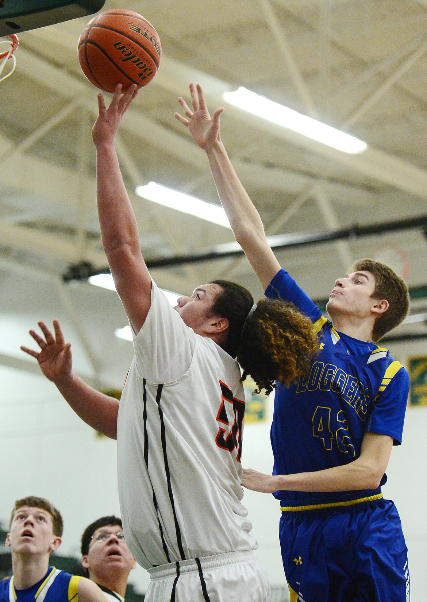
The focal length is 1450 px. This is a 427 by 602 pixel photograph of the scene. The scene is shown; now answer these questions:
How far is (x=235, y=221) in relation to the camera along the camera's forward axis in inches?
280

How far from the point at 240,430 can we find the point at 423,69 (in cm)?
1538

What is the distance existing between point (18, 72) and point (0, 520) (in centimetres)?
1267

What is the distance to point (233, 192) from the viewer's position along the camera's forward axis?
7225 mm

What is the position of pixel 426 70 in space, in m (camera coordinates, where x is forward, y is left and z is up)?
(20.71, -3.04, 3.28)

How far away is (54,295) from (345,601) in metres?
28.5

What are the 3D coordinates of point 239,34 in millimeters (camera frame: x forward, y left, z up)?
(20249, -359, 3725)

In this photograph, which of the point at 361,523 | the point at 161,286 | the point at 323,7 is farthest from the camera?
the point at 161,286

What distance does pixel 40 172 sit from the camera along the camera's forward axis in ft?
82.2

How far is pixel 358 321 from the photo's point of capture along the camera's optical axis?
7175 millimetres

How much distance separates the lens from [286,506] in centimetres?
692

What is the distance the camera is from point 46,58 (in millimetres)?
22492

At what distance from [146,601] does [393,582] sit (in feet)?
4.33

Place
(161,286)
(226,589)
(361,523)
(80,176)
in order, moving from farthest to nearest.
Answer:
(161,286)
(80,176)
(361,523)
(226,589)

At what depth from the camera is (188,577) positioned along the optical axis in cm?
524

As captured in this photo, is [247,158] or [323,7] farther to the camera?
[247,158]

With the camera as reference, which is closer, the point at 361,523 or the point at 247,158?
the point at 361,523

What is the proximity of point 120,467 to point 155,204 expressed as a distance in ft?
68.0

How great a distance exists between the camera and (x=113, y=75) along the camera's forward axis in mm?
6783

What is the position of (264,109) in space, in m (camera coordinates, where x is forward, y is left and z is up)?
(15.29, -0.54, 2.01)

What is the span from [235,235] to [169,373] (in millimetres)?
1850

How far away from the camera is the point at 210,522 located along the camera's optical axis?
5331mm

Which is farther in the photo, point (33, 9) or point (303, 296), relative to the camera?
point (303, 296)
